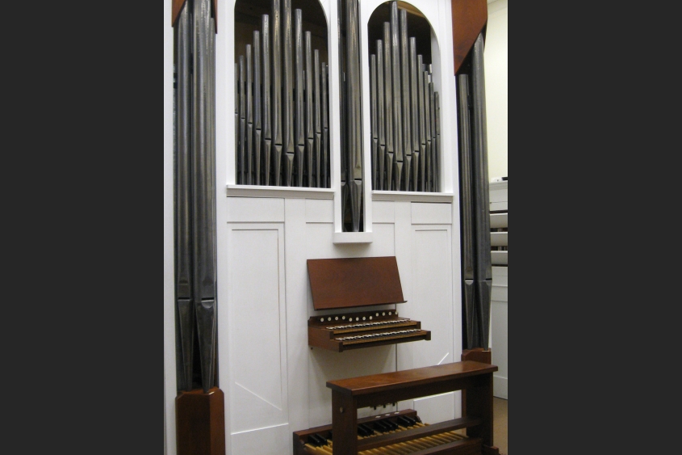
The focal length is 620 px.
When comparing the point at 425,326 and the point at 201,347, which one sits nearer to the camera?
the point at 201,347

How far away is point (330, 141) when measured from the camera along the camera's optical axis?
470 centimetres

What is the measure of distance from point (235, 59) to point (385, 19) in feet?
4.89

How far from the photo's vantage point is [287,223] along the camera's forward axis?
4.51 metres

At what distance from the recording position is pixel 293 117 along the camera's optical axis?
4.52m

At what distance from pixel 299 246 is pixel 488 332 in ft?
6.26

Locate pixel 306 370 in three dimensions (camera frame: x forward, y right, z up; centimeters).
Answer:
(458, -26, -106)

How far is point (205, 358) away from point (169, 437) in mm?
542

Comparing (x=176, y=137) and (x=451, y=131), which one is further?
(x=451, y=131)

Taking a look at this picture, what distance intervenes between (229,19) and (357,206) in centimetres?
165

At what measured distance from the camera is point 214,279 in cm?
406

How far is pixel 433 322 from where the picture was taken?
5192 mm

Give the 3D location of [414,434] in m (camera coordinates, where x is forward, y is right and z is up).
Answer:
(4.31, 0.51, -1.43)

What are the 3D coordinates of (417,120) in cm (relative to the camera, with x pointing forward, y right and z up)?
(511, 64, 89)

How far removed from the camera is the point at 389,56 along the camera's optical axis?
498 cm

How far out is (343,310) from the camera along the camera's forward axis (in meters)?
4.78

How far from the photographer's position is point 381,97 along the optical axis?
194 inches

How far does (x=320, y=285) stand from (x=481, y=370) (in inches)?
51.9

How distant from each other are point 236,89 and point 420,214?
184cm

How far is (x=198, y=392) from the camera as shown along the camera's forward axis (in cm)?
401
